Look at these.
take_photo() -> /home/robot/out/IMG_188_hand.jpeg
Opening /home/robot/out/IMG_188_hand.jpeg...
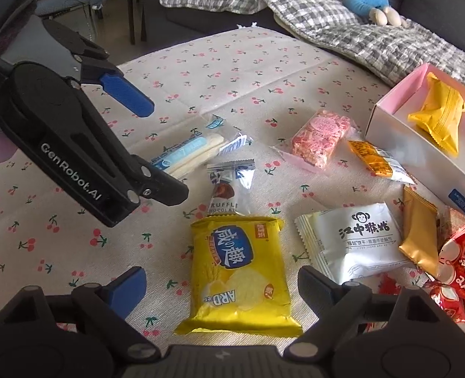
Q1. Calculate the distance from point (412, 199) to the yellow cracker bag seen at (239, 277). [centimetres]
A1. ~17 cm.

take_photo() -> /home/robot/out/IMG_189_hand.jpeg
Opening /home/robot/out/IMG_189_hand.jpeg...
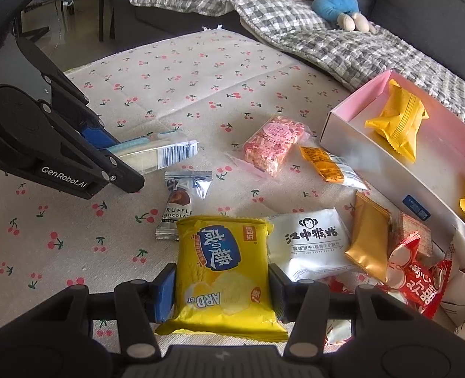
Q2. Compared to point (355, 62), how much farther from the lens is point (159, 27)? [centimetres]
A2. ~30 cm.

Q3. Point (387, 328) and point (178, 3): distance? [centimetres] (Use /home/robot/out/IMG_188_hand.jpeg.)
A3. ~88 cm.

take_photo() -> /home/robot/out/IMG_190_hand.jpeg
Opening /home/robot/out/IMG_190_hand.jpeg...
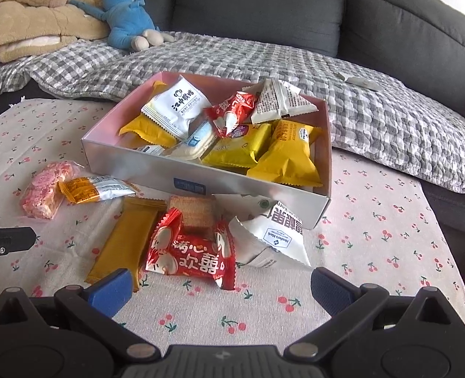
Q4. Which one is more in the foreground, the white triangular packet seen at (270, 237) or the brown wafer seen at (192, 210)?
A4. The white triangular packet.

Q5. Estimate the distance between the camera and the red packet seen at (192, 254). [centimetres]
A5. ~18 cm.

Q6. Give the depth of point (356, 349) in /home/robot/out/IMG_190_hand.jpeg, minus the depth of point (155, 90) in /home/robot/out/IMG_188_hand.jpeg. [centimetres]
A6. -27 cm.

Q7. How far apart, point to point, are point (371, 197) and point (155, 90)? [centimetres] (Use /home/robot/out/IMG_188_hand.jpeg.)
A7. ~27 cm.

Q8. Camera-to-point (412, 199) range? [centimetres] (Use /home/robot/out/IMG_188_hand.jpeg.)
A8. ~20 cm.

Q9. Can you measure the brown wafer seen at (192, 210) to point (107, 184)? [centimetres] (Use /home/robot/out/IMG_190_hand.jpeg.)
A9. ~9 cm.

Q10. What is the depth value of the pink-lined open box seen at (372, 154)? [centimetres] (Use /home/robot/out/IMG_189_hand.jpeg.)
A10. ~24 cm.

